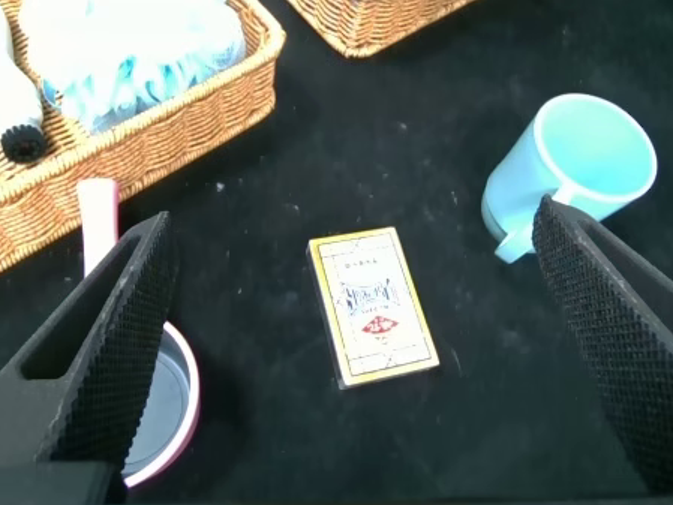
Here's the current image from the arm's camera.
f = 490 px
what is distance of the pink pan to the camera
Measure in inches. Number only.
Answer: 11.0
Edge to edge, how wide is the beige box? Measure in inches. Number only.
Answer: 2.5
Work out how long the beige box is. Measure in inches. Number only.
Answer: 3.8
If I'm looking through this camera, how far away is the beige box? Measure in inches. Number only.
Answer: 12.2
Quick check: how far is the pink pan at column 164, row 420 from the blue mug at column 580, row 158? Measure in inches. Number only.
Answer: 12.6
